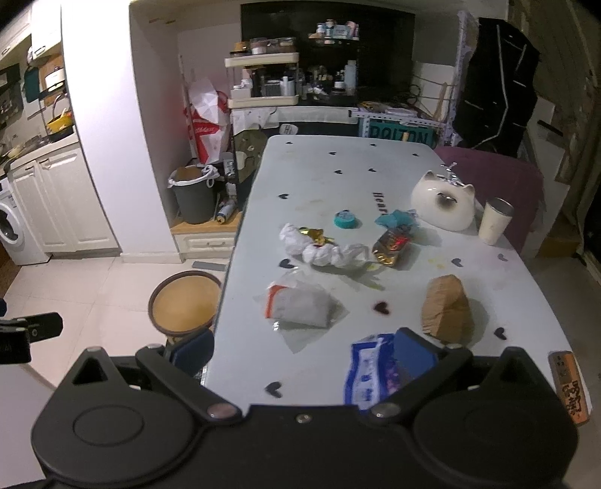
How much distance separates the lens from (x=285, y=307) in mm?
426

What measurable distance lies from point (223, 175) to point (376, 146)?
867 millimetres

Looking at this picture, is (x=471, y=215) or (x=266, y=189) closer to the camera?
(x=471, y=215)

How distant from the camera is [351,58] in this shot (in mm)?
1042

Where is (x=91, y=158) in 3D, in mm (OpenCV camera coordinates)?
(-1148, -546, 1093)

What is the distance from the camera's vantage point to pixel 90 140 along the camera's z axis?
102.4 centimetres

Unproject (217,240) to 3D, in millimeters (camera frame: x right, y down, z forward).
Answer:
(-502, -119, 1516)

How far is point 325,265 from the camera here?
0.51m

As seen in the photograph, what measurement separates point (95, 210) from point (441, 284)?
179.6 centimetres

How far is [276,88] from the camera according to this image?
1.09m

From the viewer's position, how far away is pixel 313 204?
2.289ft

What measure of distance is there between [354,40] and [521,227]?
1.34 meters

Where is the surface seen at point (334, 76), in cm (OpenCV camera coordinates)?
(13.2, -88.0, 112.4)

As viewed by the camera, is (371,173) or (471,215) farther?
(371,173)

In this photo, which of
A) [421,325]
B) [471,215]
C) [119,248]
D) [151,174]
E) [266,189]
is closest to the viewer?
[421,325]

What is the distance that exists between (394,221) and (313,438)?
1.852ft

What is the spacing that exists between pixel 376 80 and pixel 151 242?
1617 mm

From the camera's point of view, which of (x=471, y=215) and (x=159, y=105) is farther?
(x=159, y=105)

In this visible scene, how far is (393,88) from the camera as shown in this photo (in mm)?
1286

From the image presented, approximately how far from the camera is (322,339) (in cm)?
42.0

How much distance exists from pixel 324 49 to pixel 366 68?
14.36 inches

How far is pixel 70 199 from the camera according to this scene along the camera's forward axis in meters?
1.25

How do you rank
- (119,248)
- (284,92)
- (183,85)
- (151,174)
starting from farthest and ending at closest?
(119,248) > (183,85) > (151,174) > (284,92)
